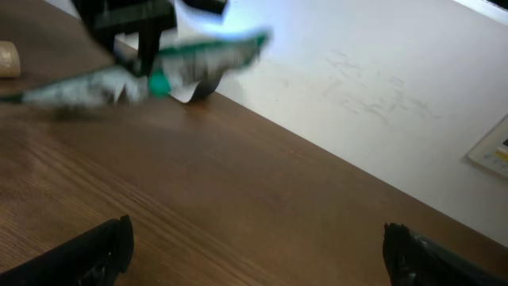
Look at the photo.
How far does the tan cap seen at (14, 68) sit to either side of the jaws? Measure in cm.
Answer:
33.3 cm left.
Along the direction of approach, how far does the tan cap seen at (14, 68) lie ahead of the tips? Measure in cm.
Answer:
Still 29.2 cm.
